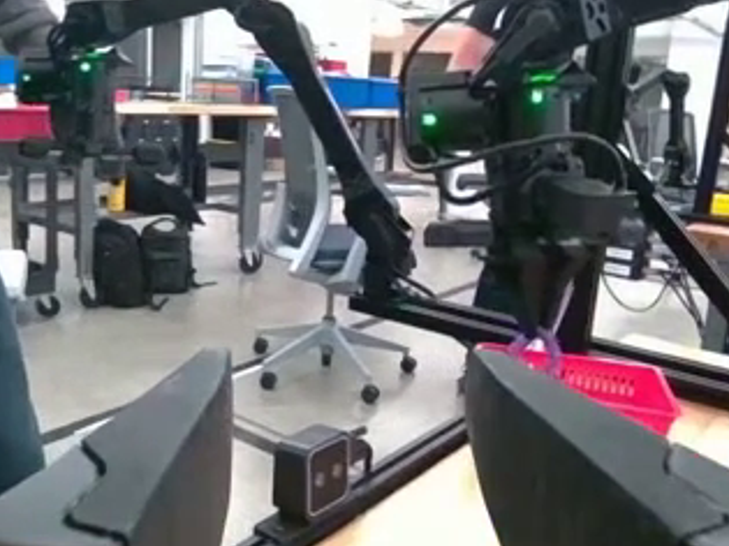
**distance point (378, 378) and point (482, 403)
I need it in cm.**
296.9

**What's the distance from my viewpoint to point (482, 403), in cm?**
10.1

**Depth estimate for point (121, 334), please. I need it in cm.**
324.4

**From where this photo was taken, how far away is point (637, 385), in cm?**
65.8

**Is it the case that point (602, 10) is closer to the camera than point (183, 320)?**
yes

